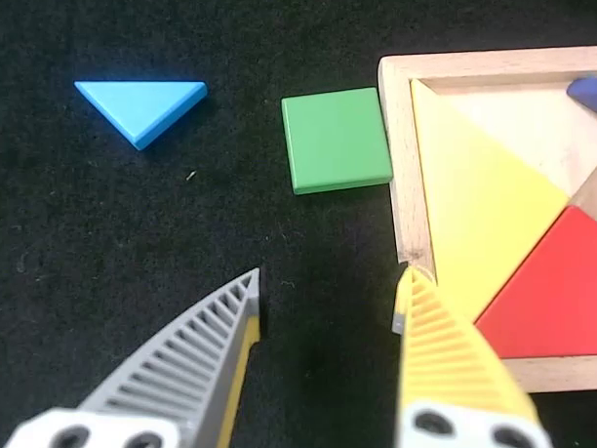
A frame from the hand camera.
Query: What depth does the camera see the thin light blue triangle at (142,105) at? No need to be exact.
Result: 16 cm.
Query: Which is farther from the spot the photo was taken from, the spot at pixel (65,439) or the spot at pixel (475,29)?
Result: The spot at pixel (475,29).
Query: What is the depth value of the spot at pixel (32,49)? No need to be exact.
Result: 17 cm.
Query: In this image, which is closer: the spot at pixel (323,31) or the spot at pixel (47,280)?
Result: The spot at pixel (47,280).
